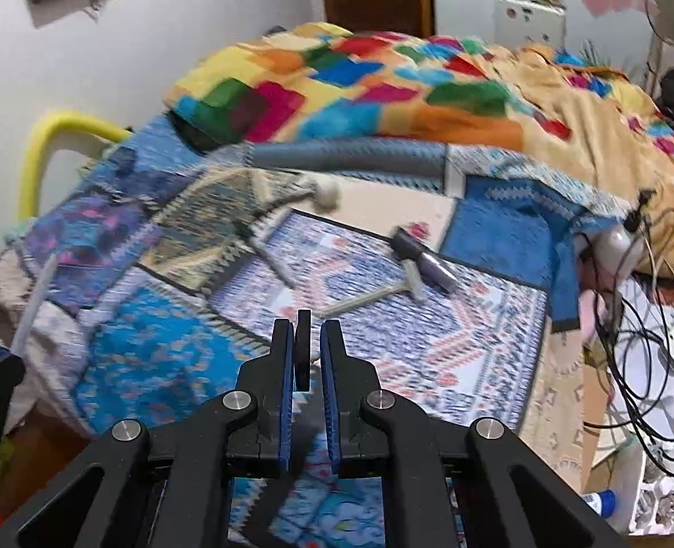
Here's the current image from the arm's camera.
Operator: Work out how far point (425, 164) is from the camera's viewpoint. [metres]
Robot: 0.49 m
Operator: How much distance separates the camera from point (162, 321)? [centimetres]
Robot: 34 cm
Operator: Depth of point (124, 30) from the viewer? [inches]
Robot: 38 in
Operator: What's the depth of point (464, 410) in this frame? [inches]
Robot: 10 in
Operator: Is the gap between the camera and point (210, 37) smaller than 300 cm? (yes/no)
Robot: Yes
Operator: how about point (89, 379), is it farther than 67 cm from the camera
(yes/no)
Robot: No
